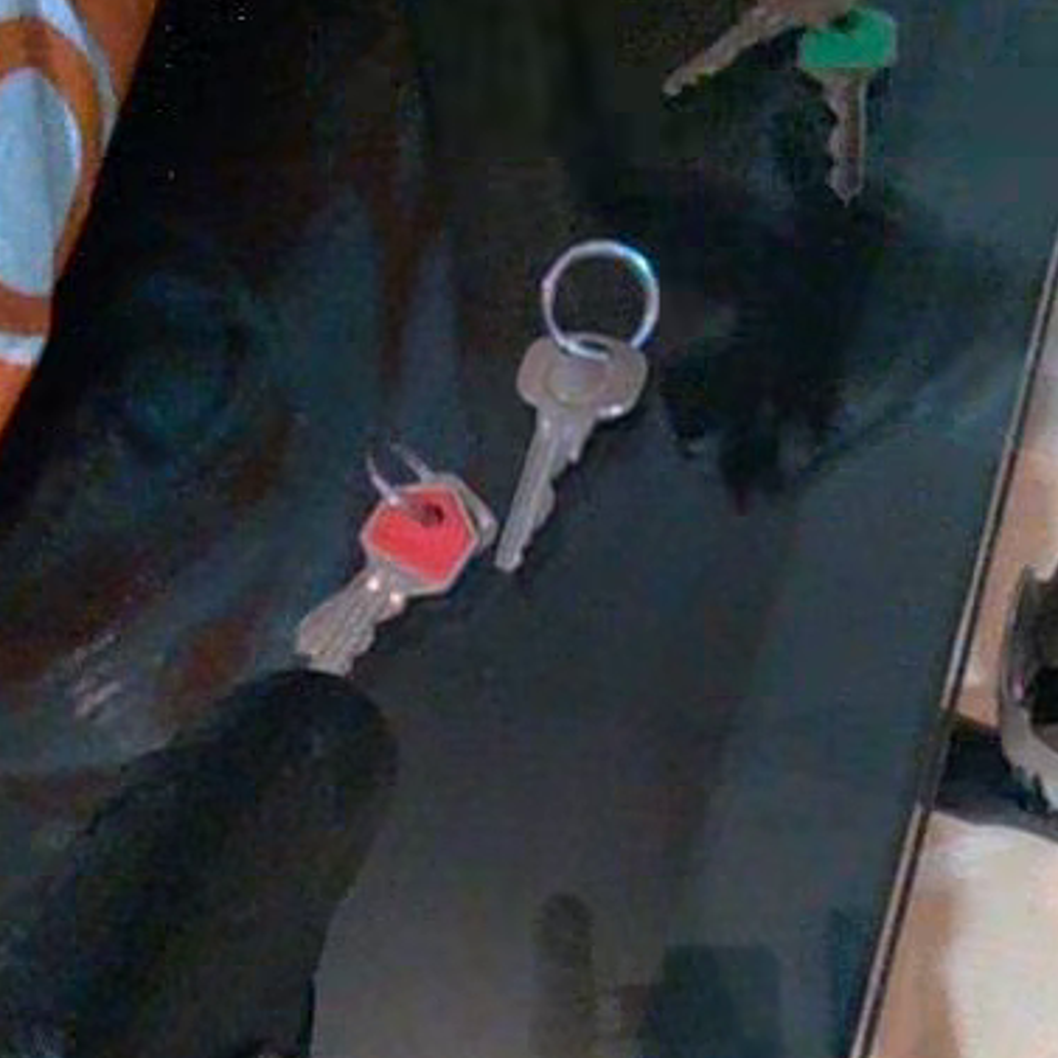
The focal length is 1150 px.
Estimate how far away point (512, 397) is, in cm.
25.1
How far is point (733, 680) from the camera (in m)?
0.238
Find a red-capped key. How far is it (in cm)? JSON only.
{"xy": [430, 523], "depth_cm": 23.9}
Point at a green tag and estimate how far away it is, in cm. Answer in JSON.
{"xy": [860, 40], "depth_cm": 26.4}
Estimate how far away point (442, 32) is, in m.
0.276
